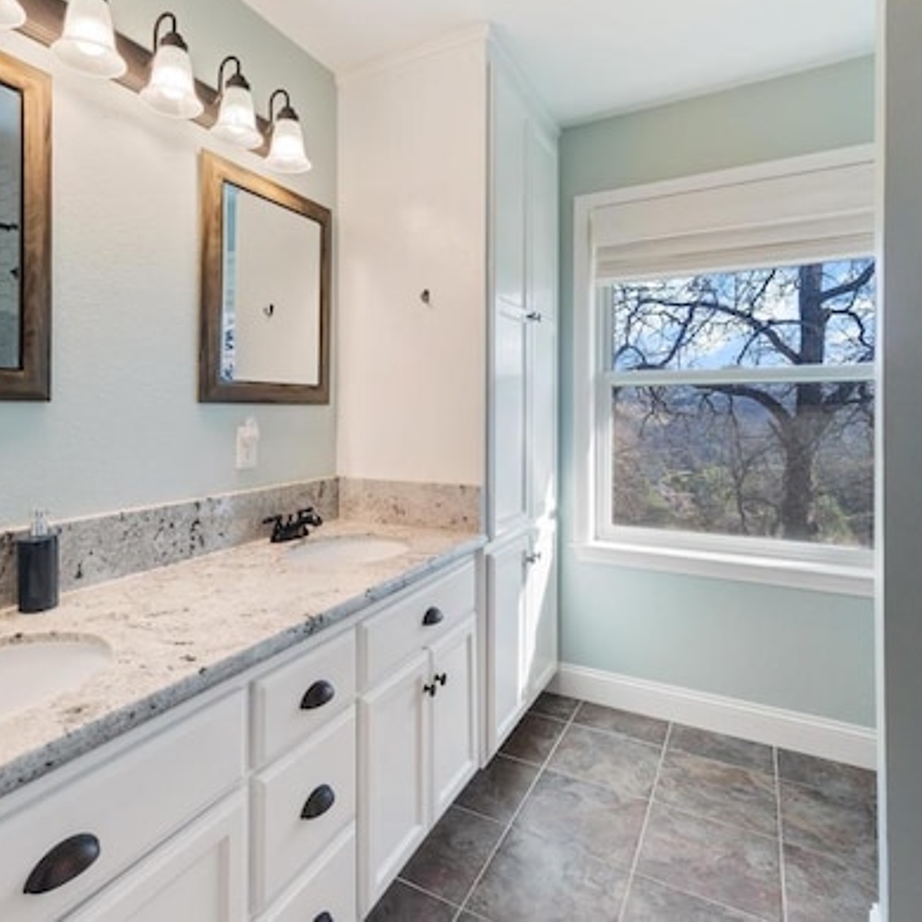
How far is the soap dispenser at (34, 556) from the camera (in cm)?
114.2
